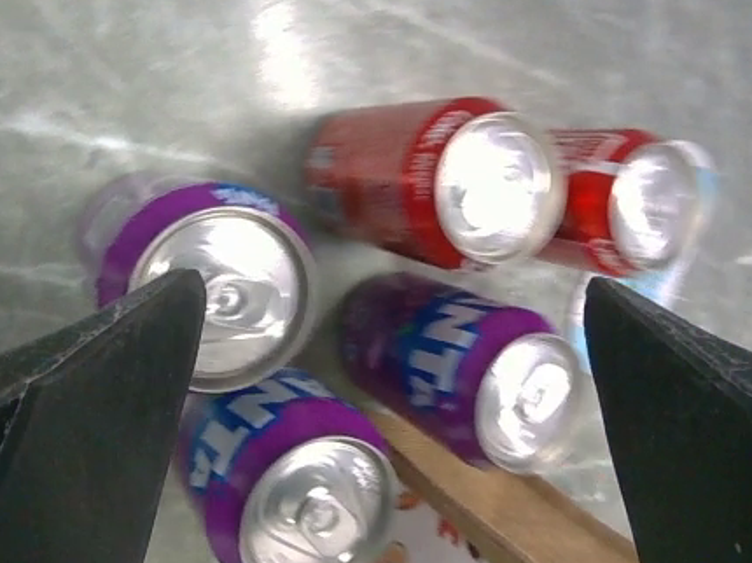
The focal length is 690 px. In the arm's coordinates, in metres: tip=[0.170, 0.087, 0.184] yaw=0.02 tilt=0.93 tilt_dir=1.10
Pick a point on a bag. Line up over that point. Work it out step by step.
Bag: at (494, 530)
Going straight down, the gripper lands at: (275, 248)
Error right in the picture ~ 0.064 m
Error up in the picture ~ -0.098 m
Picture right, in the arm's axes = (cos(yaw), sin(yaw)) = (cos(0.02), sin(0.02)) = (1.000, 0.020)
Picture up, in the arm's axes = (-sin(yaw), cos(yaw)) = (-0.020, 1.000)
Move = error right * picture right + error up * picture up = 0.064 * (1.000, 0.020) + (-0.098) * (-0.020, 1.000) = (0.066, -0.097) m
Target = tip + move = (0.170, 0.087) + (0.066, -0.097) = (0.236, -0.010) m
Length of the move = sqrt(0.066**2 + (-0.097)**2) = 0.117 m
Lined up before the move (within 0.02 m)? 0.117 >= 0.02, so no
